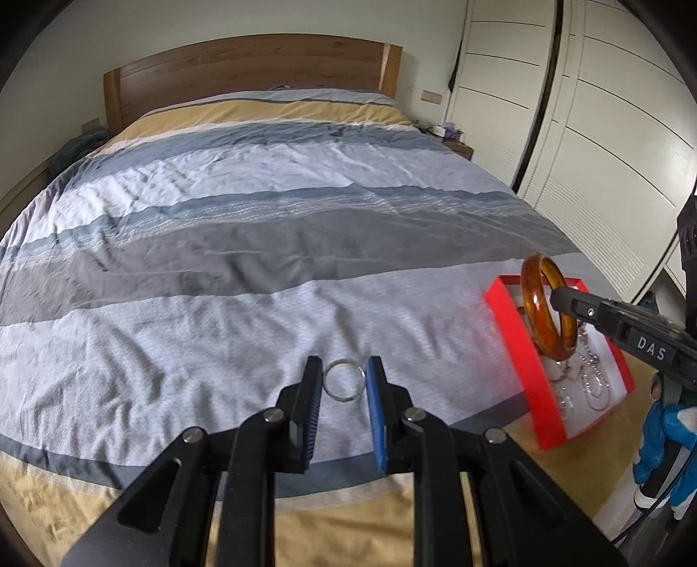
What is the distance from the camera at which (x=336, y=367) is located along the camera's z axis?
8.94 inches

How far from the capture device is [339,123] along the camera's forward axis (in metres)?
0.982

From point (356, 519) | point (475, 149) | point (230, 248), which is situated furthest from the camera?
point (475, 149)

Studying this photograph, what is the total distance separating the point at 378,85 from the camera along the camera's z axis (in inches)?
51.51

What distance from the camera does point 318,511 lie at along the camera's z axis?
0.141m

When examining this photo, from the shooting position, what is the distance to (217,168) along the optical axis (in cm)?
52.7

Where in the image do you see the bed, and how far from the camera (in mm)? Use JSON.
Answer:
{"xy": [262, 218], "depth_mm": 376}

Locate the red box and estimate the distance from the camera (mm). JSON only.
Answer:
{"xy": [519, 345], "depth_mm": 236}

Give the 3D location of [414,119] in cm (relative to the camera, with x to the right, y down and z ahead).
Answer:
(50.4, -126.5, 160.8)

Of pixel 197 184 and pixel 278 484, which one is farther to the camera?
pixel 197 184

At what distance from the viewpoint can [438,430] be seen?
0.215 feet

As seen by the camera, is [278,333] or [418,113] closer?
[278,333]

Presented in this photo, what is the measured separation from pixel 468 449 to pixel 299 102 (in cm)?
136.8

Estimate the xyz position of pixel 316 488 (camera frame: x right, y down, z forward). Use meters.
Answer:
(-0.020, 0.139, 0.154)

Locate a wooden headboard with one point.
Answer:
(244, 70)

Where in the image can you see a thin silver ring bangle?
[343, 378]

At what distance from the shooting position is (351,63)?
116.8 centimetres

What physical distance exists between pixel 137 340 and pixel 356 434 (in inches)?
8.93

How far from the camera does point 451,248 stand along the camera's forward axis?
0.365 meters

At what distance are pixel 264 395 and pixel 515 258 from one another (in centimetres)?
41.0

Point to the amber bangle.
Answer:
(538, 301)

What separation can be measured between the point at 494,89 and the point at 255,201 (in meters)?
1.710
